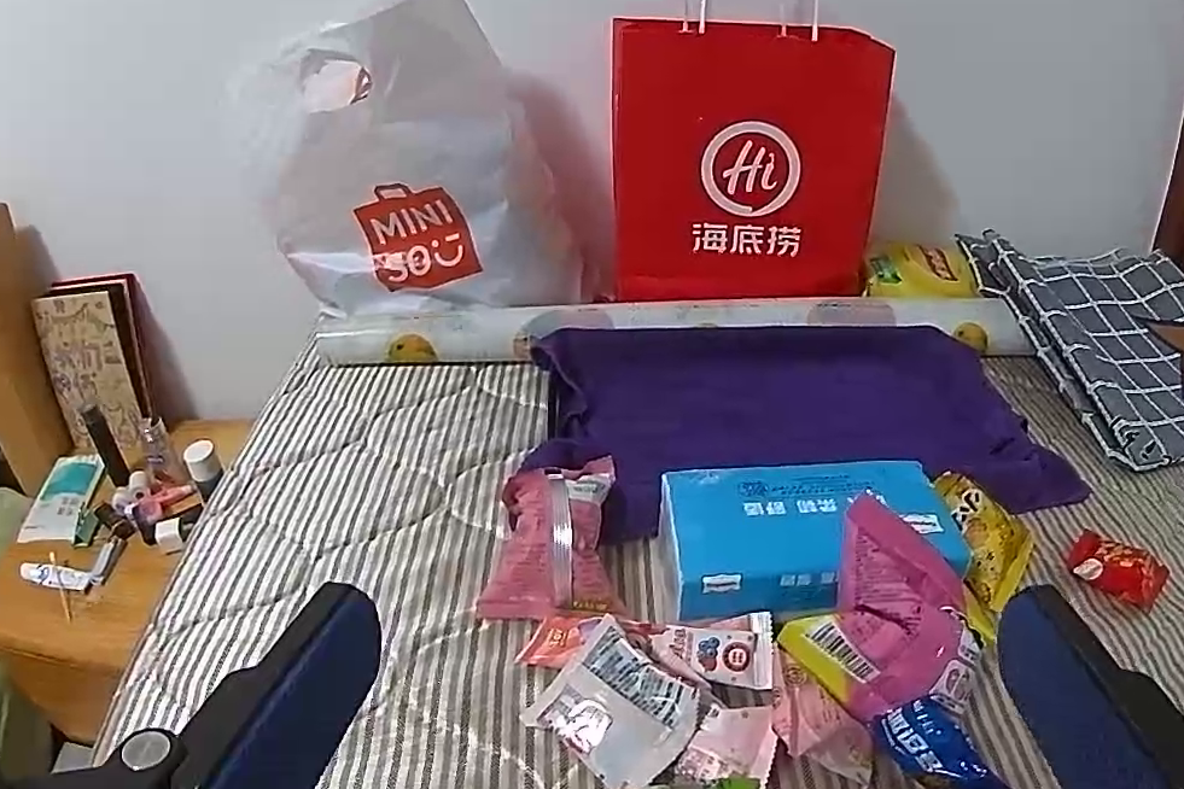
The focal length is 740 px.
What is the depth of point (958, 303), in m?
0.667
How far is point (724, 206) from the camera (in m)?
0.627
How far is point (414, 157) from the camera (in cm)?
51.8
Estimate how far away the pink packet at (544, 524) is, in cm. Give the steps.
True size ≈ 7.7 cm
Opposite edges: (542, 471), (549, 614)
Size in the image = √((549 - 542)² + (614 - 471)²) = 143 px
Depth = focal length · true size / size in the image = 740 · 7.7 / 143 = 39.8 cm
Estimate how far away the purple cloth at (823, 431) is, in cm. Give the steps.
True size ≈ 33.5 cm
Opposite edges: (553, 434), (1024, 429)
Size in the image = √((1024 - 553)² + (434 - 429)²) = 471 px
Depth = focal length · true size / size in the image = 740 · 33.5 / 471 = 52.6 cm
